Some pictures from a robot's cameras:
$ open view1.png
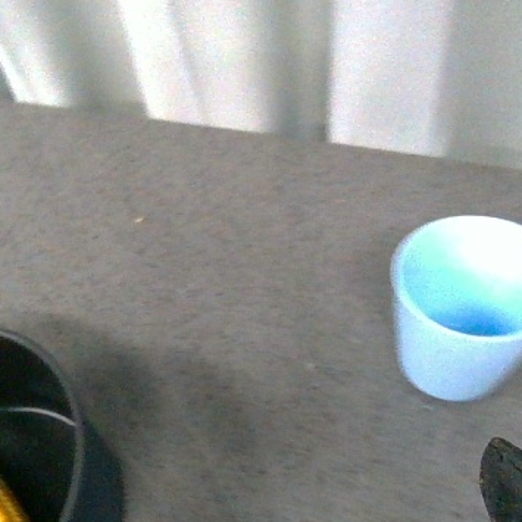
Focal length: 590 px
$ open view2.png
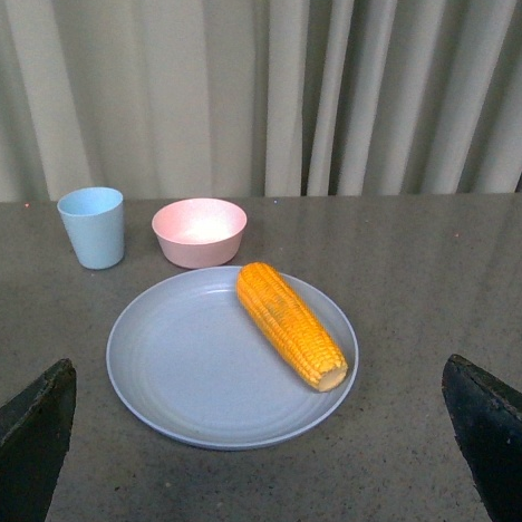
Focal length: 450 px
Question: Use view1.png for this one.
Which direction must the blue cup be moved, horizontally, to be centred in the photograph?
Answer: left

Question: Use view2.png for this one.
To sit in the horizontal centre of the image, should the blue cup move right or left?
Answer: right

